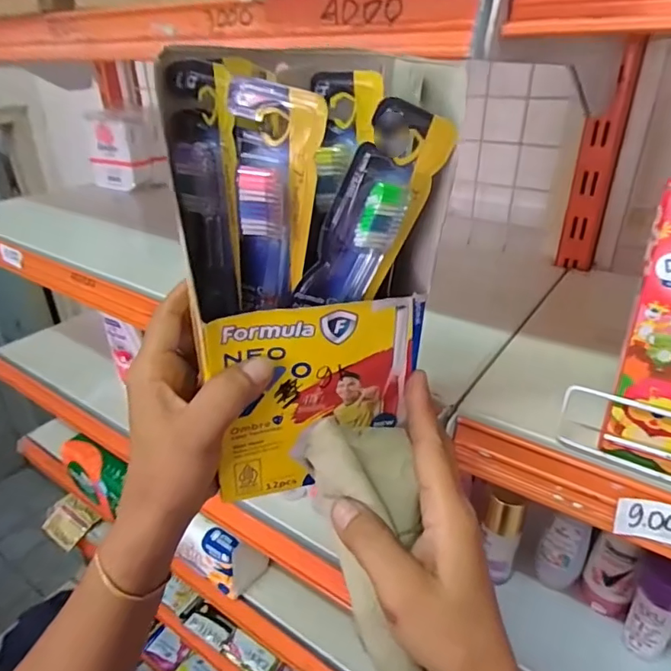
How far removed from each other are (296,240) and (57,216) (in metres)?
1.033

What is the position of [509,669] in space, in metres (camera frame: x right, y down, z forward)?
(0.078, 0.150, 0.224)

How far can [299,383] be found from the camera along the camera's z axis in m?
0.267

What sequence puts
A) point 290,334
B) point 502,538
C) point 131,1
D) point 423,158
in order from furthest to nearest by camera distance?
point 502,538 → point 131,1 → point 290,334 → point 423,158

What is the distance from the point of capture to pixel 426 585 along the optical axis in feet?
0.729

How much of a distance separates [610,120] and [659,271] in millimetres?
347

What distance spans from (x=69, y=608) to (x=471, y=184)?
2.006 feet

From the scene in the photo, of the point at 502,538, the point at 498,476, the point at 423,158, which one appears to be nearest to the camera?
the point at 423,158

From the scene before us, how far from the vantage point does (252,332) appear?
0.795 feet

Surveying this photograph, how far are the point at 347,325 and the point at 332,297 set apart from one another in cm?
1.7

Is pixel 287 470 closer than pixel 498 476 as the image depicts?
Yes

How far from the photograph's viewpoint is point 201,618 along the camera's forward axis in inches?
35.60

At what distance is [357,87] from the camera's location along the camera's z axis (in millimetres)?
224

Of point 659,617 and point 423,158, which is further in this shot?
point 659,617

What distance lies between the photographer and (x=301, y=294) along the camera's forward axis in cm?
25.2

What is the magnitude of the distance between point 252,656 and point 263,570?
0.674 feet

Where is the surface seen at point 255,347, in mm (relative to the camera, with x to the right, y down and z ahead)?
(-40, 6, 248)

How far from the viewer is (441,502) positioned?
0.241 m

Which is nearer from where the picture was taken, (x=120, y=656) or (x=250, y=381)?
(x=250, y=381)

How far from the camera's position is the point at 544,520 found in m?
0.500

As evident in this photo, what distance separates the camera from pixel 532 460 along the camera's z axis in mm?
325

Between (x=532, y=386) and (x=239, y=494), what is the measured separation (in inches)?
9.16

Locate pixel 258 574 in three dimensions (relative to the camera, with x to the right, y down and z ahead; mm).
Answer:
(-116, 357, 745)
